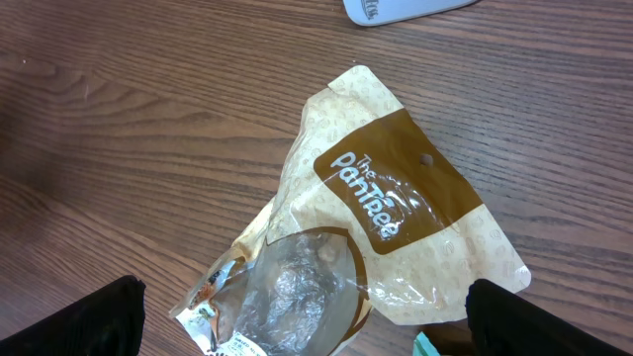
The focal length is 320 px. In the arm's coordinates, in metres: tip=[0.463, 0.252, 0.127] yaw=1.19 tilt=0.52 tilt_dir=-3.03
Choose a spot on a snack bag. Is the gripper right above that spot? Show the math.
Snack bag: at (374, 235)
Going straight down, the gripper lands at: (354, 244)
Error right in the picture ≈ 0.011 m
Error up in the picture ≈ 0.004 m
Picture right, in the arm's axes = (cos(yaw), sin(yaw)) = (cos(1.19), sin(1.19)) = (0.372, 0.928)
Picture up, in the arm's axes = (-sin(yaw), cos(yaw)) = (-0.928, 0.372)
Move = error right × picture right + error up × picture up = 0.011 × (0.372, 0.928) + 0.004 × (-0.928, 0.372) = (0.000, 0.012) m
Target = tip + move = (0.463, 0.252) + (0.000, 0.012) = (0.463, 0.264) m
Length of the move = √(0.000² + 0.012²) = 0.012 m
Lined up (within 0.02 m)? 0.012 < 0.02, so yes
